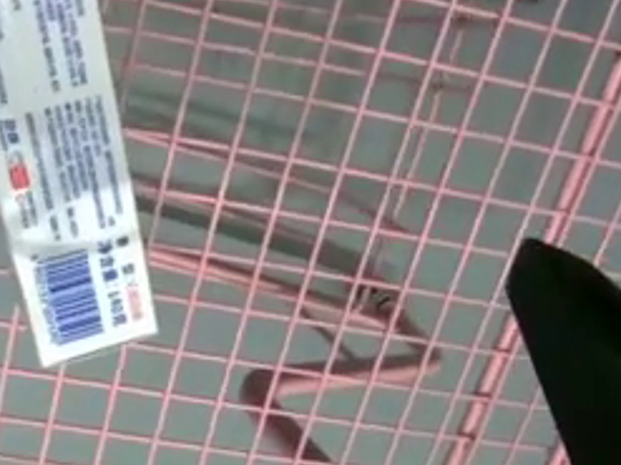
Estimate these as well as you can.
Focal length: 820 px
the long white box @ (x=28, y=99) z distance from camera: 23.6 centimetres
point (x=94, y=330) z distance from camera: 27.1 centimetres
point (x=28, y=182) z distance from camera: 24.4 centimetres
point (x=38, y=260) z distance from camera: 25.3 centimetres
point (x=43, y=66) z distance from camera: 23.5 centimetres
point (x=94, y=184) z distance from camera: 25.4 centimetres
